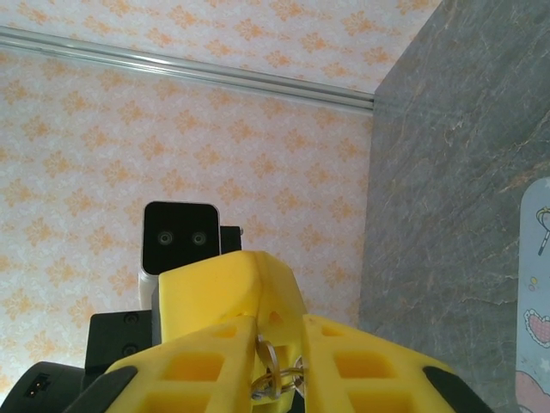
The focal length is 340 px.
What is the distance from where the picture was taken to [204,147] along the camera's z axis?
0.738 meters

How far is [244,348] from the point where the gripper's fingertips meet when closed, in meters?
0.024

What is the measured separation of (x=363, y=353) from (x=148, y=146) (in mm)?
735

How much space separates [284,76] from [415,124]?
354mm

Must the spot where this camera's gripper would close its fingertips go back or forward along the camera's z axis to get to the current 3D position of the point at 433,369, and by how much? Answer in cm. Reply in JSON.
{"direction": "back", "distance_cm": 3.1}

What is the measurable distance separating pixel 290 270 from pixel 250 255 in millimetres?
23

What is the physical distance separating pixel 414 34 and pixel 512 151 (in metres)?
0.363

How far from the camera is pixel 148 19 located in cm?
63.1

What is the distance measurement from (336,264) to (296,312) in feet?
2.111

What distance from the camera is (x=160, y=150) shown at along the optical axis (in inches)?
28.55

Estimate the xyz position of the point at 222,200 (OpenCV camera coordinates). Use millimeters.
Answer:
(-121, -6, 721)

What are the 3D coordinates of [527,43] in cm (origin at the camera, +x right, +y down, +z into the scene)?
(23.0, -14.8, 30.8)

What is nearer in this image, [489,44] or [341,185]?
[489,44]

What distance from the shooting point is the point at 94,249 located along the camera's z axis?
0.672 m

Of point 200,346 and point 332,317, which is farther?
point 332,317

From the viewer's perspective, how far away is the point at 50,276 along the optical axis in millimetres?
655

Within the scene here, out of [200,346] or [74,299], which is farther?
[74,299]

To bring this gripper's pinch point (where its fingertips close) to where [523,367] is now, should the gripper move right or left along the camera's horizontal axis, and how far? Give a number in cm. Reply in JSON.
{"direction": "right", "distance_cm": 13.0}

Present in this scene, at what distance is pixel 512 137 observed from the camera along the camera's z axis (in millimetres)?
309

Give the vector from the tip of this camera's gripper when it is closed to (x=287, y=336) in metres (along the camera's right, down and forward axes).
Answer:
(0.002, 0.004, 0.007)

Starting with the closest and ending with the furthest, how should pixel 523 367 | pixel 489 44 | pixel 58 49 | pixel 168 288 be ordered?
pixel 168 288
pixel 523 367
pixel 489 44
pixel 58 49

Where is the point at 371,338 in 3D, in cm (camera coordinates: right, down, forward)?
(2.1, 3.0, 7.5)

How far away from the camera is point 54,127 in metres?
0.708

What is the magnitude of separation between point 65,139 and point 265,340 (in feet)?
2.553

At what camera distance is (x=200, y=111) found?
2.468ft

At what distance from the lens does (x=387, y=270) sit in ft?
1.751

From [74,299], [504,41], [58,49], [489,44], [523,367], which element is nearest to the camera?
[523,367]
